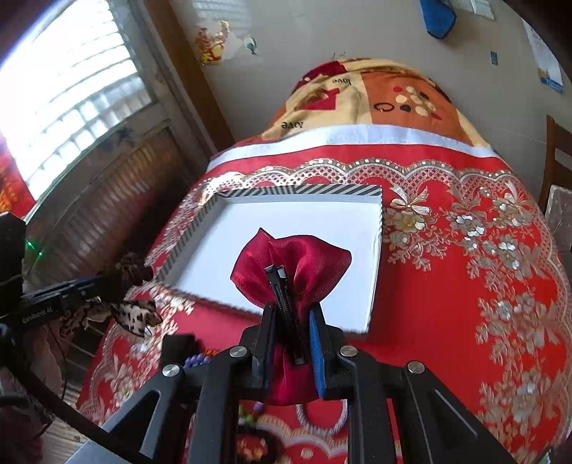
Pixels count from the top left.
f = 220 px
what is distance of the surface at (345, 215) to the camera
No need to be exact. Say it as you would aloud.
thirty-four centimetres
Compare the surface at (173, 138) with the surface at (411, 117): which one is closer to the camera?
the surface at (411, 117)
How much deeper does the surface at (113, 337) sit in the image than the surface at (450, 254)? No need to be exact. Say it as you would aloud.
eight centimetres
